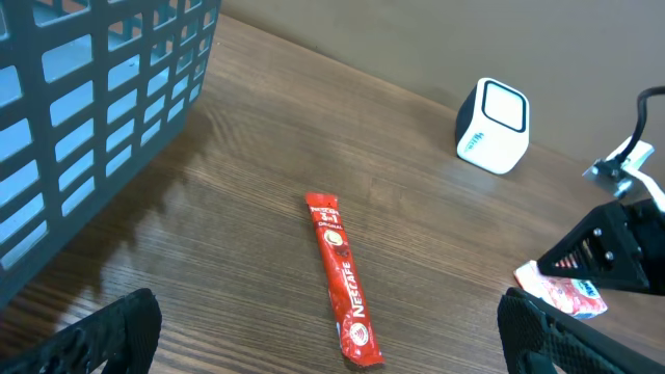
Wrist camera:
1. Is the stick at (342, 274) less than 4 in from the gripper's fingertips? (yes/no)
No
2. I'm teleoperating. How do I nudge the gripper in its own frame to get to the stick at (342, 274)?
0.3 in to the right, 4.2 in down, 5.5 in forward
